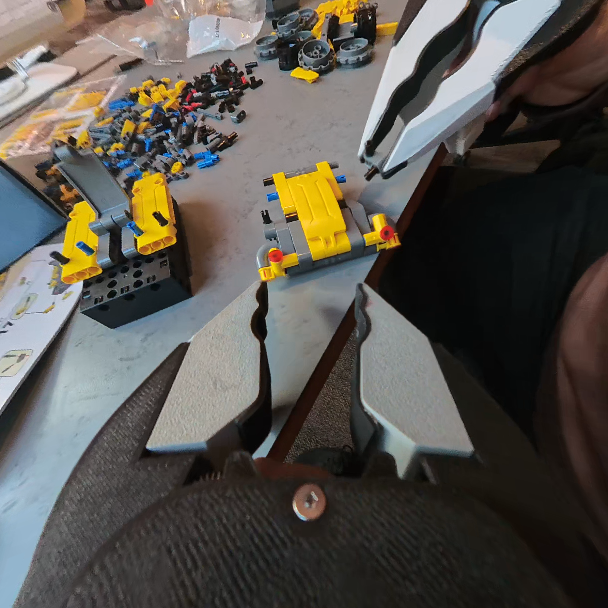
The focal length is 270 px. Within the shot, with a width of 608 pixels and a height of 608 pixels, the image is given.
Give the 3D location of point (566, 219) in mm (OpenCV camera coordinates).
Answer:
(253, -80, 257)

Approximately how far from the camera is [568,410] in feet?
0.60

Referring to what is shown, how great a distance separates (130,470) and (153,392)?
2.1 centimetres

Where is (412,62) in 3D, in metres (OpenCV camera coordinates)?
(0.063, -0.137, 0.159)

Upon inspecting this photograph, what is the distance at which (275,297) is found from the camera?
17.2 centimetres

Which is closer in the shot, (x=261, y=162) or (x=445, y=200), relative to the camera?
(x=261, y=162)

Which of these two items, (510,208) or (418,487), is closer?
(418,487)

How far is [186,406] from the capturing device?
2.82 inches

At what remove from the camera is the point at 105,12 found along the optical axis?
3.47 meters

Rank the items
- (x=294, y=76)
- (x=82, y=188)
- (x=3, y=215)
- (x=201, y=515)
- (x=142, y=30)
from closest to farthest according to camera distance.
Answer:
(x=201, y=515)
(x=82, y=188)
(x=3, y=215)
(x=294, y=76)
(x=142, y=30)

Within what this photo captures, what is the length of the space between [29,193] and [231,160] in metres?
0.16

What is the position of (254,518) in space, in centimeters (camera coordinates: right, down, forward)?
(-0.9, 3.7, 4.7)

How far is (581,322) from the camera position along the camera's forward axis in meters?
0.19

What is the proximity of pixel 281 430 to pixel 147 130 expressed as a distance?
349 mm

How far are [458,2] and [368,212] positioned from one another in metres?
0.12

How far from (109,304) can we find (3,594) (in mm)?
133

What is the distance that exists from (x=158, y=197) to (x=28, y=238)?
0.14m

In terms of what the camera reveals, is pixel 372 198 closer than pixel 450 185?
Yes

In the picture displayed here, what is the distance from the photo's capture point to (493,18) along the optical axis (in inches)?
5.54

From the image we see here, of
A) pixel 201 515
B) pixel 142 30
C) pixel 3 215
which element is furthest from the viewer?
pixel 142 30

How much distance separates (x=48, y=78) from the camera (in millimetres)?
488

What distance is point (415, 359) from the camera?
8.4 centimetres

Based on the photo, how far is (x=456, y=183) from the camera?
0.34 m
